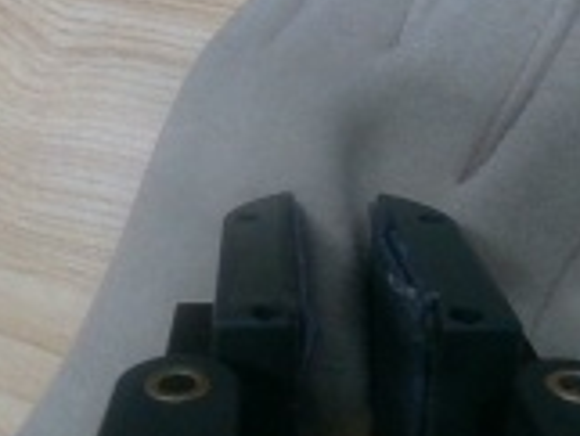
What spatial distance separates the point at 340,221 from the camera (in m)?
0.108

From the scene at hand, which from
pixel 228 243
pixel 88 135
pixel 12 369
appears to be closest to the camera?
pixel 228 243

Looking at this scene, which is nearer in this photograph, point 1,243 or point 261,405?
point 261,405

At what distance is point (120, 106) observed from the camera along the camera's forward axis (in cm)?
16.1

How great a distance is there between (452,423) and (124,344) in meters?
0.060

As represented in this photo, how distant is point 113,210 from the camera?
5.91 inches

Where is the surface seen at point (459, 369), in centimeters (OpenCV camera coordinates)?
(1.6, 1.4, 7.5)

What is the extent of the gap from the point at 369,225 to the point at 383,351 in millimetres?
26

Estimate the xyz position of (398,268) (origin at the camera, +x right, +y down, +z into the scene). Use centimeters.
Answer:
(1.2, 0.6, 8.8)

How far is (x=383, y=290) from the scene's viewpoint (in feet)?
0.295

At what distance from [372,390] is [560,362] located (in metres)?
0.024

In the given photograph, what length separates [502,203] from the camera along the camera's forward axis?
113 mm

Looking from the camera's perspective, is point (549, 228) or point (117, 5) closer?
point (549, 228)

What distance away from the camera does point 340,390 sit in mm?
94

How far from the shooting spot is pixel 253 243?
0.303 ft

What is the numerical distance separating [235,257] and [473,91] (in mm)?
54

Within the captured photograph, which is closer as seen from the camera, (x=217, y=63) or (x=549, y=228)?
(x=549, y=228)

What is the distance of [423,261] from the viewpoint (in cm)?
8.7

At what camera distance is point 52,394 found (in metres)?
0.120

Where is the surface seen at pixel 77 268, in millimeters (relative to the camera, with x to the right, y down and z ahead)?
(-40, 9, 145)

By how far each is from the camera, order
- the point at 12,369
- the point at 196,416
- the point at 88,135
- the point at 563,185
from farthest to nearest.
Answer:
the point at 88,135 > the point at 12,369 > the point at 563,185 > the point at 196,416

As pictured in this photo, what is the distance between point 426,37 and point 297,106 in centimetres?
2.4

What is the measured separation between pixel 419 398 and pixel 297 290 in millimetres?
16
